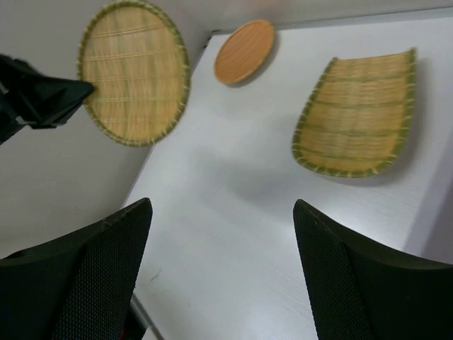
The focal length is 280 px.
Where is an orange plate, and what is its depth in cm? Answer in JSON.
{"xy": [243, 53], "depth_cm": 68.1}
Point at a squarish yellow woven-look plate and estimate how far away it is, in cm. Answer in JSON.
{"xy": [354, 123], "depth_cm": 43.4}
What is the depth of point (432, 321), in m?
0.05
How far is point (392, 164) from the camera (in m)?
0.38
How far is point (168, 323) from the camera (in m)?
0.54
